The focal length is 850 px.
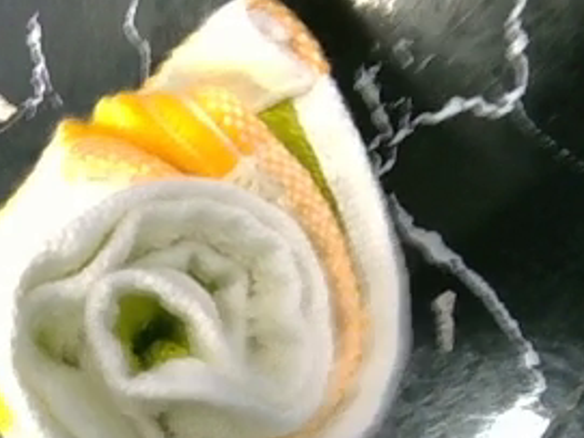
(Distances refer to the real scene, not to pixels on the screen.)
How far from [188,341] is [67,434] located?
1.8 cm

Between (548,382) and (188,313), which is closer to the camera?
(188,313)

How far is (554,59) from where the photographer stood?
0.108 metres

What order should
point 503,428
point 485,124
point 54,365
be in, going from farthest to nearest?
point 503,428 → point 485,124 → point 54,365

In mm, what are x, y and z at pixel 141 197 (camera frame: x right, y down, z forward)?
(-19, -3, 103)

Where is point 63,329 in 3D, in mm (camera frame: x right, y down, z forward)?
(-27, 13, 98)

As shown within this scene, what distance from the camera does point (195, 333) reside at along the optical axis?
0.326ft

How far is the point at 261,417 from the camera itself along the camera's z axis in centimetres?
9.9

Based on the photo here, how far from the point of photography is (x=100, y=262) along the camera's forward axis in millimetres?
100

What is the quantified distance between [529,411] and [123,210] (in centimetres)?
7.2

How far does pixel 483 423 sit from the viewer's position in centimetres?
13.9

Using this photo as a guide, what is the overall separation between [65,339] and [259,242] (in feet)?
0.086

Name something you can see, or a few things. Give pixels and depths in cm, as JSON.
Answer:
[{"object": "yellow towel", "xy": [190, 367], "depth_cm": 9.7}]

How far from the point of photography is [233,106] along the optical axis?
0.369 feet

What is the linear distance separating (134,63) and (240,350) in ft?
0.194

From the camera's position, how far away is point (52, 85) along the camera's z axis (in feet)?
0.490

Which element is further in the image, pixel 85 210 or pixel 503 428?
pixel 503 428

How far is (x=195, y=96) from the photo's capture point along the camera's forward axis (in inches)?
4.43
